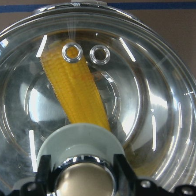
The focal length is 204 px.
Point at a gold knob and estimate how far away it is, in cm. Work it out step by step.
Position in the image: (85, 180)
Edges: (57, 179), (111, 179)
Size in pixels = 111 - 57 = 54 px
True size ≈ 3.6 cm
Distance = focal length * true size / size in pixels = 204 * 3.6 / 54 = 13.6 cm
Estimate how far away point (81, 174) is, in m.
0.133
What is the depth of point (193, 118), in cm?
19.9
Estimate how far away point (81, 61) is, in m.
0.221
